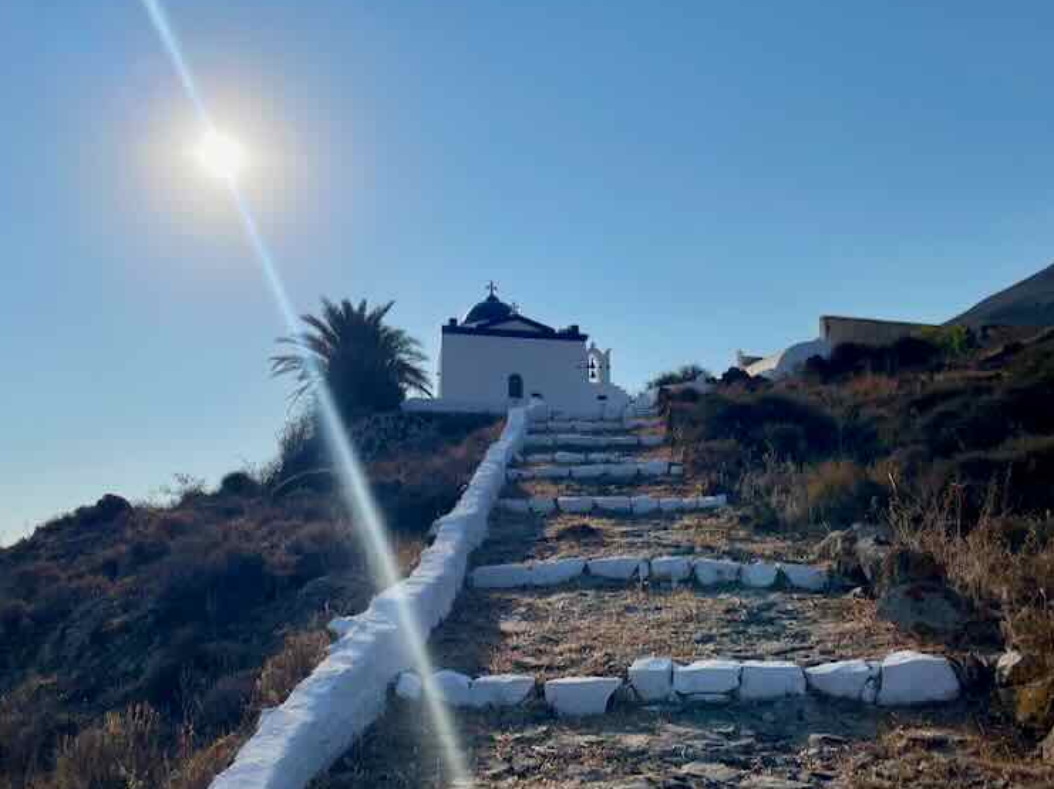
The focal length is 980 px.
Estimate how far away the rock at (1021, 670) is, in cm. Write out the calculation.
Edges: (994, 668), (1043, 668)
True span ≈ 19.5 cm
Span in pixels = 1043 - 994 = 49 px
Distance from the camera = focal length * true span / span in pixels = 980 * 19.5 / 49 = 390.0 cm
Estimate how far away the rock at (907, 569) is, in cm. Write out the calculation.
Edges: (876, 575), (946, 574)
True span ≈ 38.0 cm
Span in pixels = sqrt((946 - 876)^2 + (575 - 574)^2) = 70 px
Distance from the camera = focal length * true span / span in pixels = 980 * 38.0 / 70 = 532.0 cm
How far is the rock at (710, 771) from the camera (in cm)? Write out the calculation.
Edges: (680, 768), (739, 776)
True span ≈ 22.1 cm
Span in pixels = sqrt((739 - 680)^2 + (776 - 768)^2) = 60 px
Distance from the camera = focal length * true span / span in pixels = 980 * 22.1 / 60 = 361.0 cm
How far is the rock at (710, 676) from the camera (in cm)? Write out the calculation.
Edges: (673, 678), (739, 678)
True span ≈ 29.6 cm
Span in pixels = 739 - 673 = 66 px
Distance from the camera = focal length * true span / span in pixels = 980 * 29.6 / 66 = 439.5 cm
